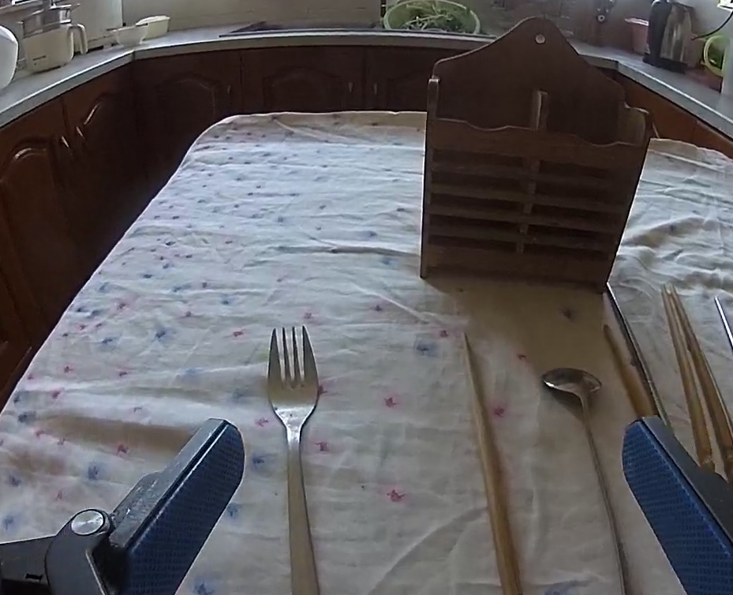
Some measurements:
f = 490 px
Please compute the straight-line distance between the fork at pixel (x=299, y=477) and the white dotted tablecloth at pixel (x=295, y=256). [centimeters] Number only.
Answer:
19.1
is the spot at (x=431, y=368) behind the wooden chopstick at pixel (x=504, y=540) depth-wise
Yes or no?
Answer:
yes
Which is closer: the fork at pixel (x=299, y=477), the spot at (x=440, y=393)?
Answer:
fork at pixel (x=299, y=477)
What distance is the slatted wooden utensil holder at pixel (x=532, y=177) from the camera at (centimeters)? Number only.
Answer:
29.0
